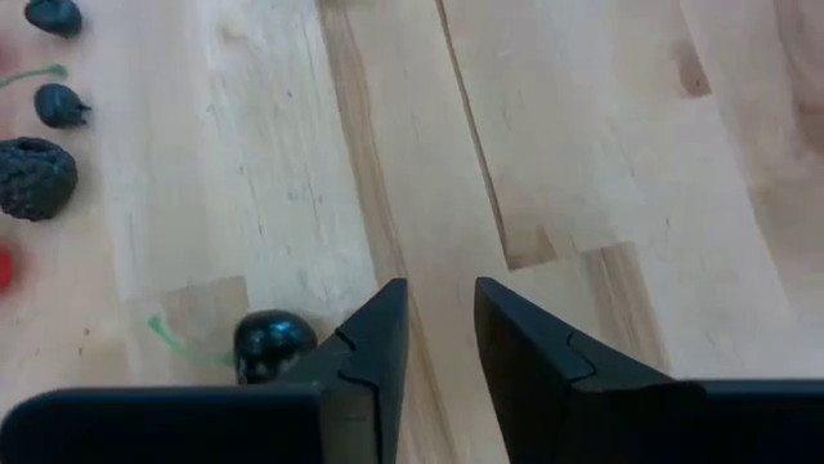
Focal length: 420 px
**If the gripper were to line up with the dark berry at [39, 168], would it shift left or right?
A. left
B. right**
A

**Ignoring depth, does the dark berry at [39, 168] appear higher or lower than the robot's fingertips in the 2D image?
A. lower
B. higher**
B

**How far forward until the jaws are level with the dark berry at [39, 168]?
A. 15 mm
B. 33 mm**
B

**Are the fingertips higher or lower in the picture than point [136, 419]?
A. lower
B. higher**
B

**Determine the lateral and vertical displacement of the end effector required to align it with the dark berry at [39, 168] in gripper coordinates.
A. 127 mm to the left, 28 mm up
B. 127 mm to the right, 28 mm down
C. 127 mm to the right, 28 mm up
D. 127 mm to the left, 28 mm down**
A

